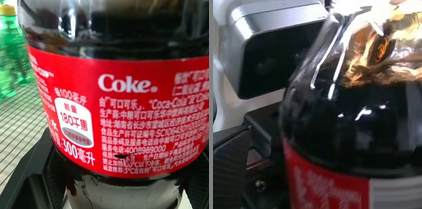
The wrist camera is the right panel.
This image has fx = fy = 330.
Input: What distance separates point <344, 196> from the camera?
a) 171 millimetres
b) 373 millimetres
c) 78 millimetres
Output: c
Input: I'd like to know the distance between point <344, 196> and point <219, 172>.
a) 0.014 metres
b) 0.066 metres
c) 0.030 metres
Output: c
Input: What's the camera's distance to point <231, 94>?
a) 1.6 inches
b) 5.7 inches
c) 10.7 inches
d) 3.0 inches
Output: b
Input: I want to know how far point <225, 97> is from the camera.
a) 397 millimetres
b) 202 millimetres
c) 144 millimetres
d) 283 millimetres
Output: c
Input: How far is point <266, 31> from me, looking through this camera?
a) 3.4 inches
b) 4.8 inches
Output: b
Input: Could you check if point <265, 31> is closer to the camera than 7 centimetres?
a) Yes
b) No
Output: b
